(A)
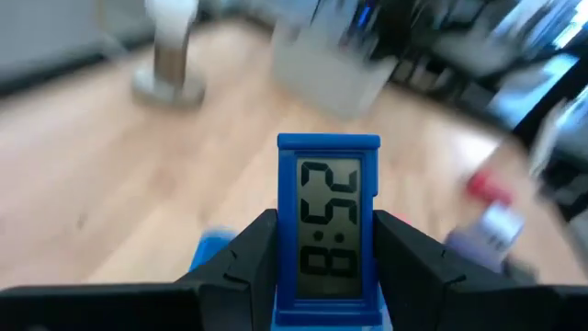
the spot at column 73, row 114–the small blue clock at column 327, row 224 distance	36.5 cm
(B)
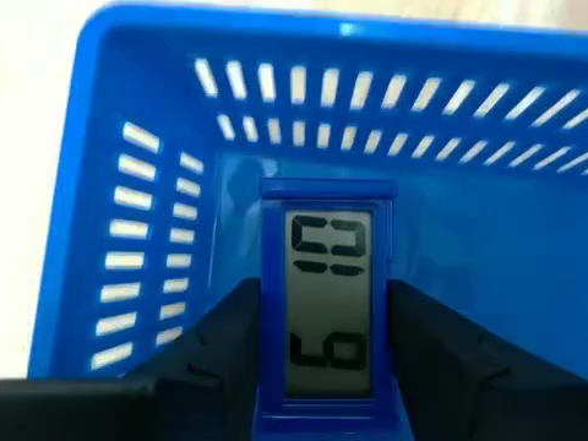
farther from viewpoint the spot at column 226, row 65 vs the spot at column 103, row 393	the spot at column 226, row 65
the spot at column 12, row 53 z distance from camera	14.0 cm
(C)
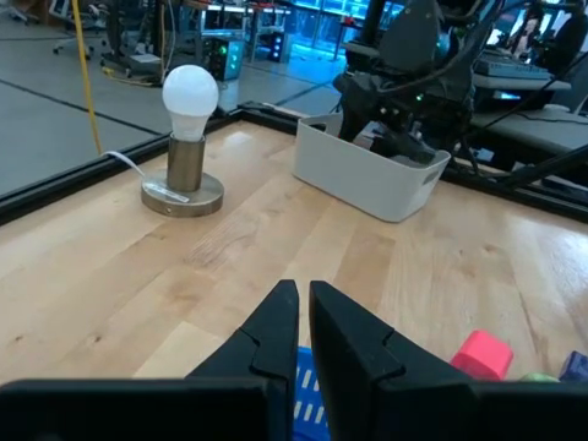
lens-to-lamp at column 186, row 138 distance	42.6 cm
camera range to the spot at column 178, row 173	44.6 cm
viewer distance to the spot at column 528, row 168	72.7 cm
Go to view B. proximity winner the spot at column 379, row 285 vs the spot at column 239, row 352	the spot at column 239, row 352
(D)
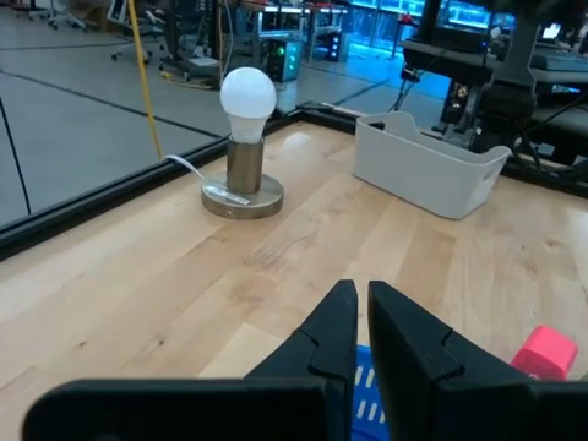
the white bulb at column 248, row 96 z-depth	40.9 cm
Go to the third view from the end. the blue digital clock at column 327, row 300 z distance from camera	9.7 cm
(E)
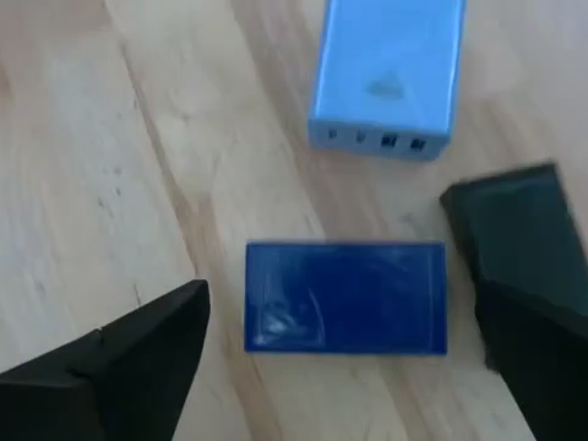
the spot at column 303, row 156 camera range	15.0 cm
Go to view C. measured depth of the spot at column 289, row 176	60.5 cm
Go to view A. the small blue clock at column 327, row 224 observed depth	9.7 cm
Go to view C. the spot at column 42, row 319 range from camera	27.6 cm
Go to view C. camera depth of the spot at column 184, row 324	30.5 cm
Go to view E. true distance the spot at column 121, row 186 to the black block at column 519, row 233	14.1 cm
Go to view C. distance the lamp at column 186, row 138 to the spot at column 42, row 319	23.1 cm
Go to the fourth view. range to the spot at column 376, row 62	506.6 cm
